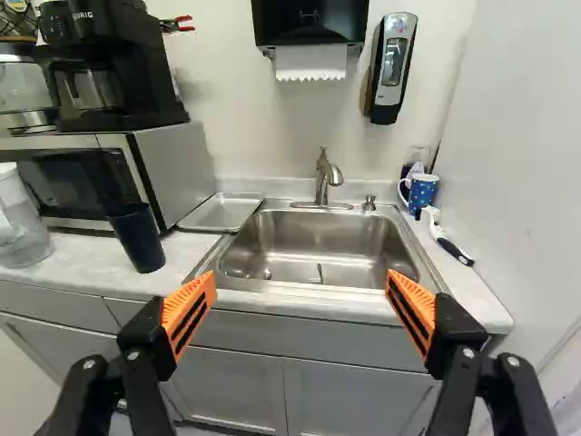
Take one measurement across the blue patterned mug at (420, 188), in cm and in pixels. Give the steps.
Actual size ≈ 11.3 cm
Edges: (412, 175), (429, 204)
Apparent size = √((429 - 412)² + (204 - 175)²) = 34 px
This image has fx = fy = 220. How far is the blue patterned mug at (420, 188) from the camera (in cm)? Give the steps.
Distance from the camera = focal length · actual size / apparent size = 220 · 11.3 / 34 = 73.1 cm
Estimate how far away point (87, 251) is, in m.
0.61
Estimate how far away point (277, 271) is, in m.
0.82
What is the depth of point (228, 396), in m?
0.65
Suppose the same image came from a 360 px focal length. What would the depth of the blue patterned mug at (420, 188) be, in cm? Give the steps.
Distance from the camera = focal length · actual size / apparent size = 360 · 11.3 / 34 = 119.6 cm
